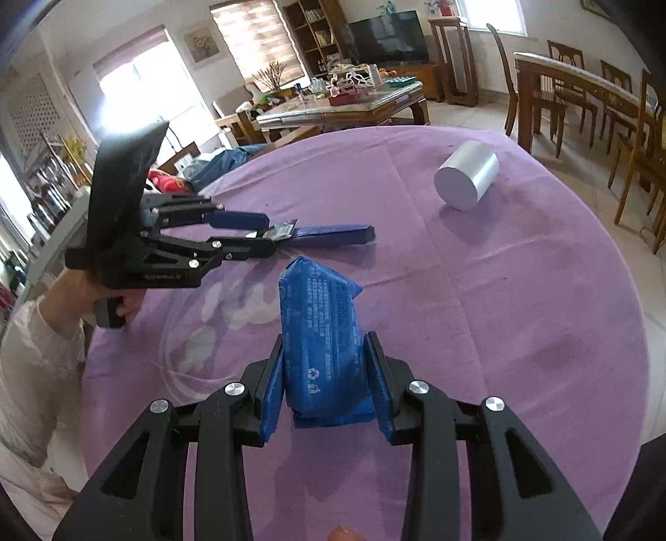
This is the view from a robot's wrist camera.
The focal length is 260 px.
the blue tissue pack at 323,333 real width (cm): 3
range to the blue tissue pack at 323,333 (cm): 10
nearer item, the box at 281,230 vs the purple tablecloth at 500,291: purple tablecloth
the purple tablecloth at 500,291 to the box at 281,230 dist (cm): 16
